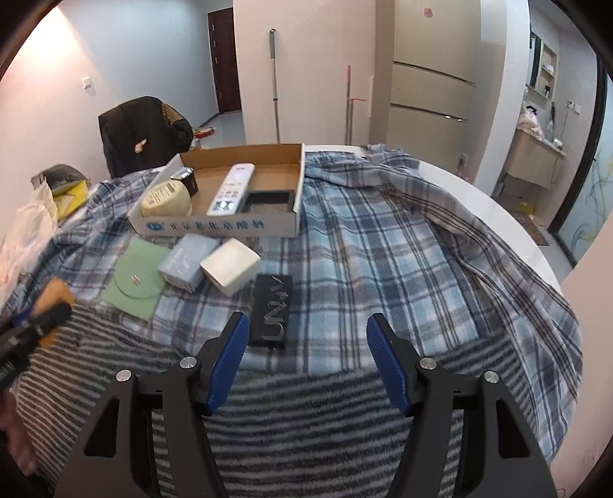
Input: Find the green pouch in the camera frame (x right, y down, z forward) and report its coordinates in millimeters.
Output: (-187, 37, 208)
